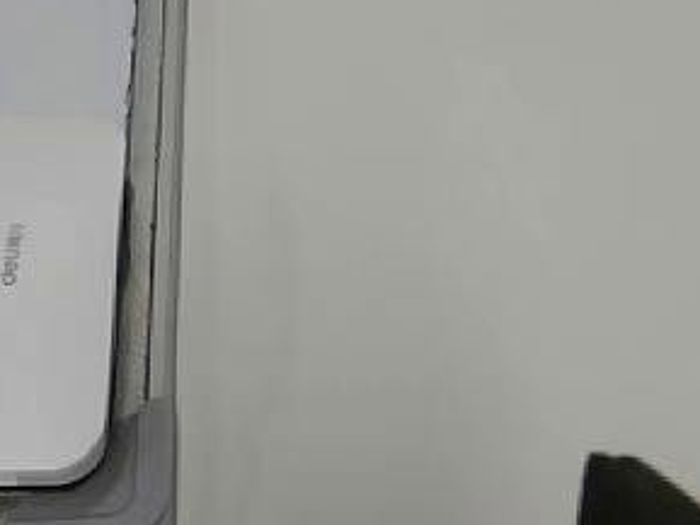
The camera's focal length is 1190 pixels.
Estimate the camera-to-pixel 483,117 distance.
It's roughly 0.462 m from the lens.
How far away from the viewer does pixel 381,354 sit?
About 0.397 m.
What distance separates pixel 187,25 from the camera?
Maybe 0.480 m.
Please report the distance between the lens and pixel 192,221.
I'd say 0.423 m.
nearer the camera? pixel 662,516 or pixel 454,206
Pretty sure it's pixel 662,516.
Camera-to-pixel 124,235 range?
I'd estimate 0.400 m.
